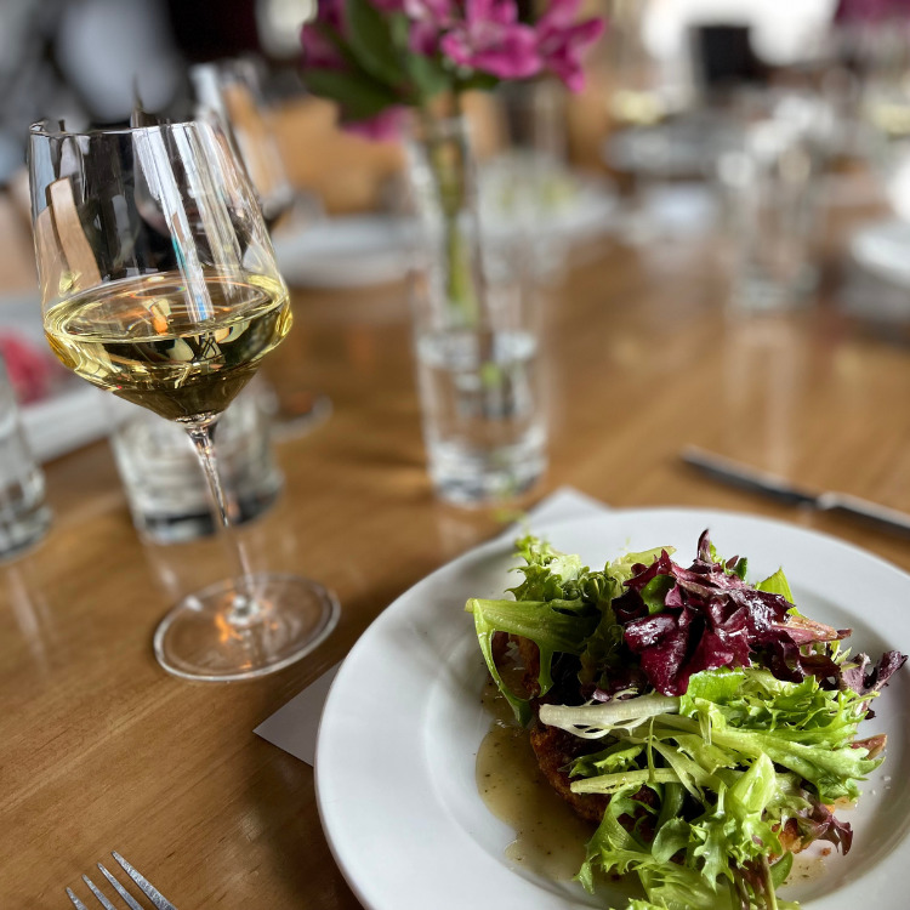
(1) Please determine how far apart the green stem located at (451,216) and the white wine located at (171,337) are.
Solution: 23.6cm
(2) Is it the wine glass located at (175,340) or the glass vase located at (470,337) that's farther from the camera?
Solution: The glass vase
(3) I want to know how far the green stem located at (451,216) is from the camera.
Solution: 71.5cm
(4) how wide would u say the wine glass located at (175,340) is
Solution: 8.6cm
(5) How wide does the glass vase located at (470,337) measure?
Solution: 6.3cm
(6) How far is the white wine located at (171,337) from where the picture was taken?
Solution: 51.8cm
